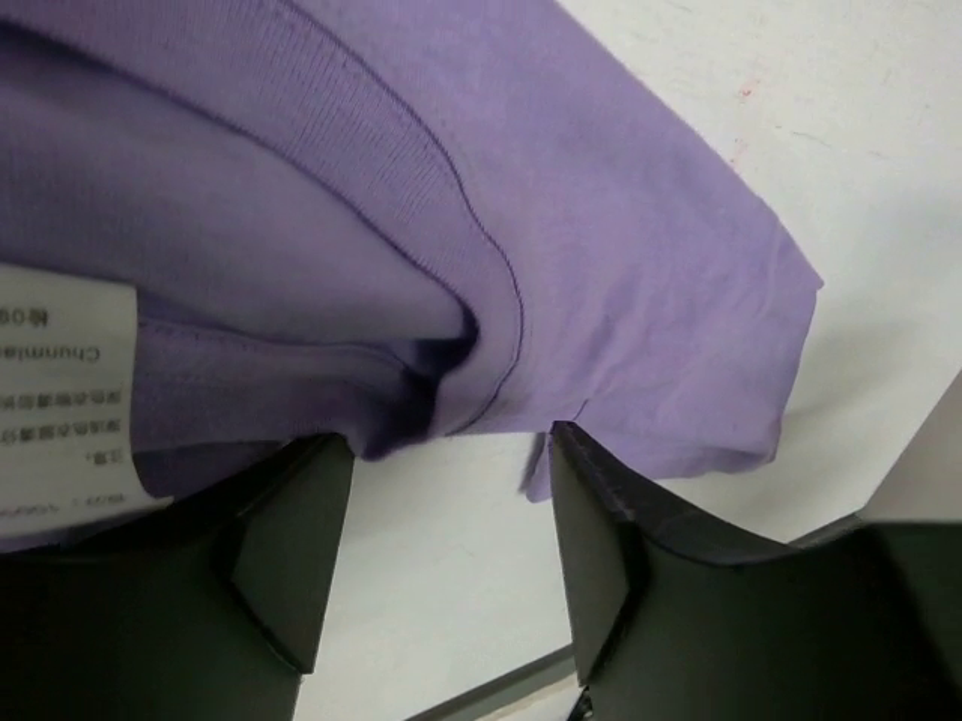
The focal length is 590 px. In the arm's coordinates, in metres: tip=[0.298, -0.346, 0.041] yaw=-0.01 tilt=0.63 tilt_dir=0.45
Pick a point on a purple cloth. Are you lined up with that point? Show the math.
Purple cloth: at (399, 224)
Spot straight below the gripper: (432, 414)
Error right in the image ≈ -0.006 m
Error up in the image ≈ 0.055 m
Image right, in the arm's axes = (cos(yaw), sin(yaw)) = (cos(-0.01), sin(-0.01)) = (1.000, -0.010)
Image up, in the arm's axes = (-sin(yaw), cos(yaw)) = (0.010, 1.000)
Move = error right × image right + error up × image up = -0.006 × (1.000, -0.010) + 0.055 × (0.010, 1.000) = (-0.005, 0.055) m
Goal = tip + move = (0.298, -0.346) + (-0.005, 0.055) = (0.293, -0.291) m
Distance to move = √((-0.005)² + 0.055²) = 0.055 m
Lined up (within 0.02 m)? 0.055 ≥ 0.02, so no
